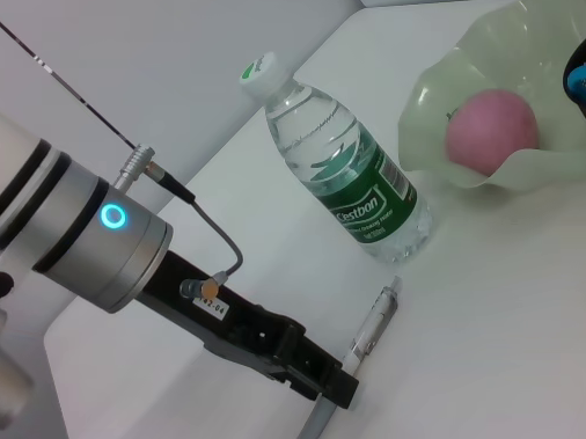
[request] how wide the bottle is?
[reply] around 5.8 centimetres
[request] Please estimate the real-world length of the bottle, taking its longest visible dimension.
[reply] around 17.9 centimetres
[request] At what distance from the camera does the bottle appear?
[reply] around 46.9 centimetres
